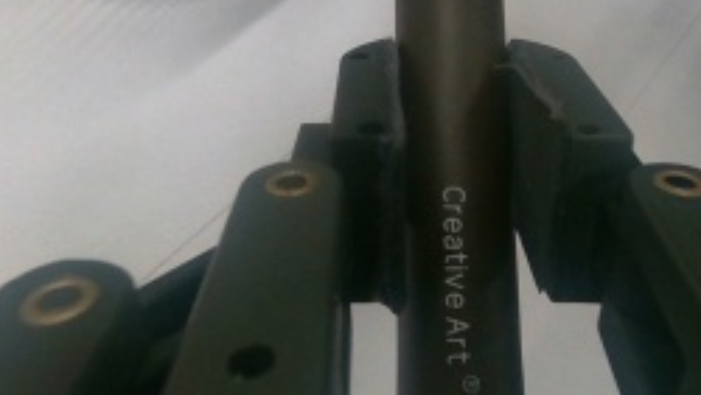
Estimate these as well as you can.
- Depth estimate for the comb at column 455, row 96, please. Use millimeters. Reply in plain English.
- Along the camera's viewing axis, the comb at column 455, row 96 is 90mm out.
- From this vantage point, how far off is point column 239, row 37, in millimeters? Reply in plain English.
- The camera depth at point column 239, row 37 is 267mm.
- depth from camera for point column 85, row 315
Use millimeters. Reply in plain English.
- Seen from the camera, point column 85, row 315 lies at a depth of 64mm.
- What's the distance to point column 234, row 273 from the camera position, in millimeters? Reply in plain English.
- Measured from the camera, point column 234, row 273 is 67mm away.
- How far is point column 85, row 315 from the comb at column 455, row 96, in millimeters? Reply in plain English.
- Measured in 3D, the distance from point column 85, row 315 to the comb at column 455, row 96 is 56mm.
- Tell me whether point column 329, row 242 is closer to the camera than point column 180, row 217.
- yes
- Depth order question: does point column 573, row 79 come after point column 141, row 194 going away from the camera?
- no
